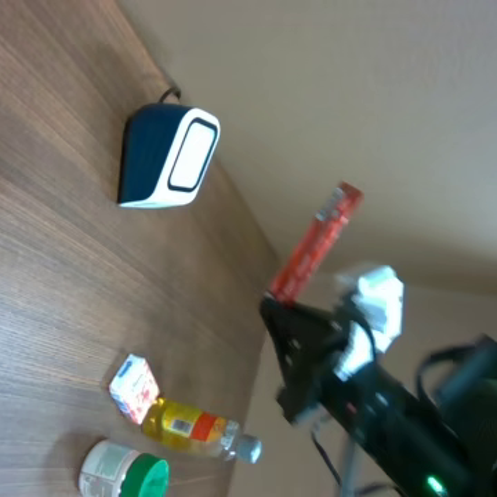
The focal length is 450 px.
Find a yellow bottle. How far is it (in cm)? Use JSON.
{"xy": [199, 434], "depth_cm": 59.5}
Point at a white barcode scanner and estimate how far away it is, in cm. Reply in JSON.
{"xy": [171, 131], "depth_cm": 46.3}
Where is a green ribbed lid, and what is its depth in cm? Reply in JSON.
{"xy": [147, 476], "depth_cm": 48.7}
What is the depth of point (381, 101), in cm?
50.6
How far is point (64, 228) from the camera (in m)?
0.440
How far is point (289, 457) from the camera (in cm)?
98.6
